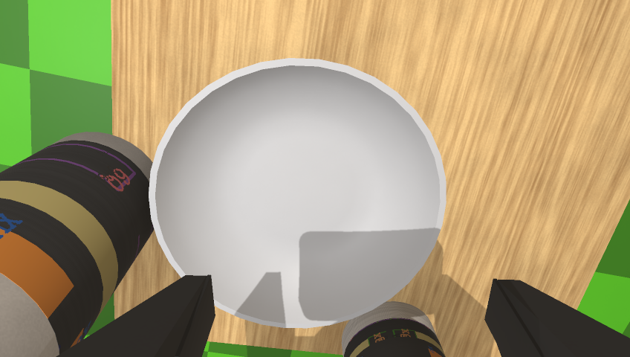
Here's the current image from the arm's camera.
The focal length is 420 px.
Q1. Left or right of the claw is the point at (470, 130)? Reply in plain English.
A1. In the photo, the point at (470, 130) is found to the right of the gripper.

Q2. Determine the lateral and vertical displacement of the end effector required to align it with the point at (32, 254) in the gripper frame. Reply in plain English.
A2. Getting the TCP in line with the point at (32, 254) takes 0.095m left and 0.009m up.

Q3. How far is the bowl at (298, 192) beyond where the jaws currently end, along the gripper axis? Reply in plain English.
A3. Measured along the approach axis, the fingertips are short of the bowl at (298, 192) by 0.103m.

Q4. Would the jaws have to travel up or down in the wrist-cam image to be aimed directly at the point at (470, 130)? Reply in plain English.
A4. Judging by the wrist camera, the tool tip reaches alignment with the point at (470, 130) by moving up.

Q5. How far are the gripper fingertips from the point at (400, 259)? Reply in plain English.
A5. The distance separating the point at (400, 259) from the fingertips is 0.105m.

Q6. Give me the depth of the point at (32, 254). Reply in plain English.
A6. The camera's distance to the point at (32, 254) comes out to 0.127m.

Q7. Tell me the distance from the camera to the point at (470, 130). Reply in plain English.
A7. Looking through the camera, the point at (470, 130) is about 0.219m away.

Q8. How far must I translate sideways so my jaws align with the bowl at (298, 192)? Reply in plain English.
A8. Relative to the jaws, the side-to-side position of the bowl at (298, 192) is 0.020m left.

